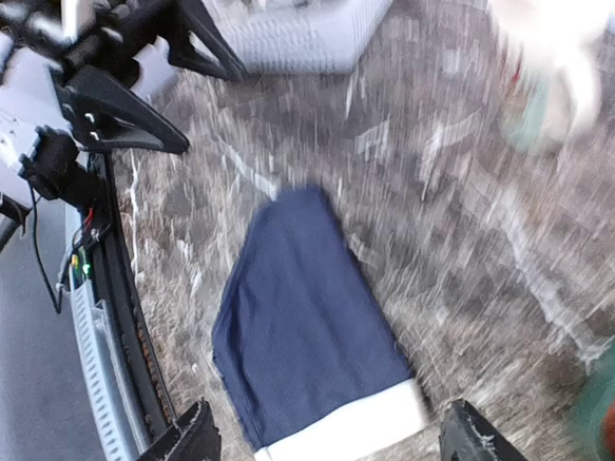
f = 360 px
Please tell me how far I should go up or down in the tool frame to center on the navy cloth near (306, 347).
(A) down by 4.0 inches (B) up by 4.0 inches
A
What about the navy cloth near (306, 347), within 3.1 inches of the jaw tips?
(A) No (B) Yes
A
